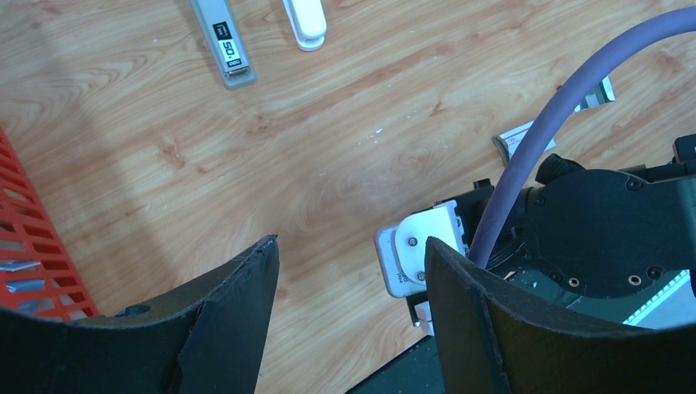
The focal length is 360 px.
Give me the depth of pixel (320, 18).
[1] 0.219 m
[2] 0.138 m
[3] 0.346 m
3

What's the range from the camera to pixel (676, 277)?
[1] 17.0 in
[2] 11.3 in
1

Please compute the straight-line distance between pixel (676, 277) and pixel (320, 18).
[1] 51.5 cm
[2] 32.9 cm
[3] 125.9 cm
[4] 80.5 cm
1

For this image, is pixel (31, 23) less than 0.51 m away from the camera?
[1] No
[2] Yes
2

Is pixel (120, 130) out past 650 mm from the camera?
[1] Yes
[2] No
2

